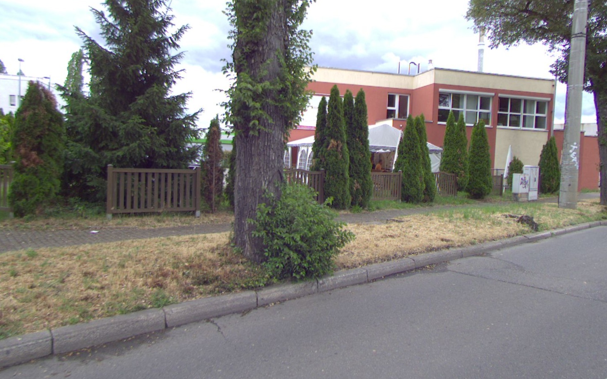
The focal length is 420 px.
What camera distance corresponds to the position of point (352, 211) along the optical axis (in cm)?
1222

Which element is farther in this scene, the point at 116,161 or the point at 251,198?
the point at 116,161

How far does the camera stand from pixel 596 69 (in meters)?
16.9

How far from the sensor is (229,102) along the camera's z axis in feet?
16.2

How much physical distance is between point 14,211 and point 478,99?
82.7 feet

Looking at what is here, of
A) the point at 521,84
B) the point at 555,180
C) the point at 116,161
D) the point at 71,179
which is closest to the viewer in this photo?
the point at 116,161

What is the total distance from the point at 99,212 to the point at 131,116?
7.16 ft

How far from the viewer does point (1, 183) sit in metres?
8.30

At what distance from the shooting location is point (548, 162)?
23689mm

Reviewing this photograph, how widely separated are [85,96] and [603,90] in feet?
61.2

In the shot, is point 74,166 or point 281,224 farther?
point 74,166

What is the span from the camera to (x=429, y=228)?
9100 mm

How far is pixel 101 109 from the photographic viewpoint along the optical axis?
9.85 meters

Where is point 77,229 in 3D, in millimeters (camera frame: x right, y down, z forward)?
(-4205, 716, 7679)

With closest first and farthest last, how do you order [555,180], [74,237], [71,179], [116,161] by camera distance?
[74,237] → [116,161] → [71,179] → [555,180]

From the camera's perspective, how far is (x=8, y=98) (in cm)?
5502

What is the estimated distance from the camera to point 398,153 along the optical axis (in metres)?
15.6

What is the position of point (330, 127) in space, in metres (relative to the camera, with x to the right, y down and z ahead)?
(0.79, -1.75, 12.23)

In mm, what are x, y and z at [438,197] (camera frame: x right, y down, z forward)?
(5072, 268, 16054)

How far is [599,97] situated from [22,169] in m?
19.9

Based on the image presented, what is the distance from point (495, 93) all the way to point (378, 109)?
719 cm

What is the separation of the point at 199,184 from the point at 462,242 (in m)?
5.69

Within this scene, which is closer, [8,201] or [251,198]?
[251,198]
